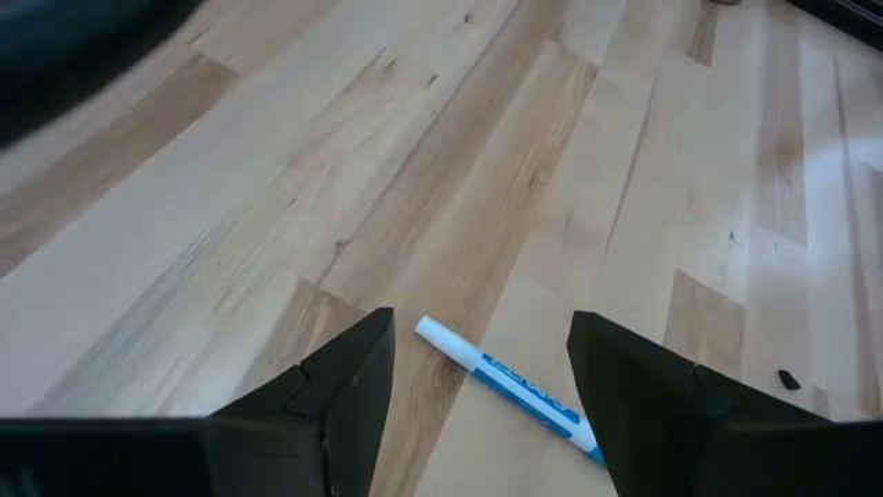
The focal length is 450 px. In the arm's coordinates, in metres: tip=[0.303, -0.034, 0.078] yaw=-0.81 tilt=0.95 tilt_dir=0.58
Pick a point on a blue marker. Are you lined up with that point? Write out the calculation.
Blue marker: at (489, 370)
Going straight down, the gripper lands at: (419, 415)
Offset right in the image ≈ 0.028 m
Offset up in the image ≈ 0.018 m
Image right, in the arm's axes = (cos(yaw), sin(yaw)) = (cos(-0.81), sin(-0.81)) = (0.689, -0.724)
Image up, in the arm's axes = (-sin(yaw), cos(yaw)) = (0.724, 0.689)
Move = offset right × image right + offset up × image up = 0.028 × (0.689, -0.724) + 0.018 × (0.724, 0.689) = (0.032, -0.008) m
Goal = tip + move = (0.303, -0.034) + (0.032, -0.008) = (0.335, -0.042) m
Length of the move = √(0.032² + (-0.008)²) = 0.033 m
Lined up (within 0.02 m)? 0.033 ≥ 0.02, so no
